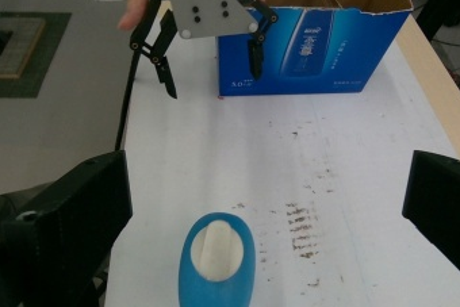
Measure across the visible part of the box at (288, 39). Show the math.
True size ≈ 23.8 cm
Endpoints: (218, 39), (391, 39)
Size in pixels = 391 - 218 = 173 px
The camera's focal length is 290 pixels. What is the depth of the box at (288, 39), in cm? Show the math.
Depth = focal length × true size / size in pixels = 290 × 23.8 / 173 = 39.9 cm
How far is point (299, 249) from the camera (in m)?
0.364
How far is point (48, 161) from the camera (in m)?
1.147
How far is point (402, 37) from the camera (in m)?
0.595
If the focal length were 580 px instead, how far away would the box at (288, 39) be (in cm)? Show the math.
Depth = focal length × true size / size in pixels = 580 × 23.8 / 173 = 79.8 cm
